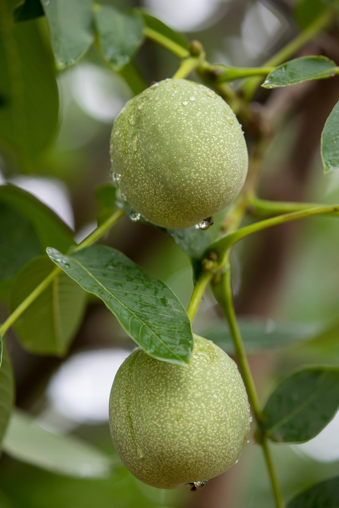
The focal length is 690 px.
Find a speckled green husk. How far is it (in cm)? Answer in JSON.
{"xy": [179, 415], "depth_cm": 20.5}
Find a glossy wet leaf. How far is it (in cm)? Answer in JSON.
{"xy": [132, 300], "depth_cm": 22.0}
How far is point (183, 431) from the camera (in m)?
0.20
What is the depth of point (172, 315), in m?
0.21
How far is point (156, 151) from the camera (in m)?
0.22
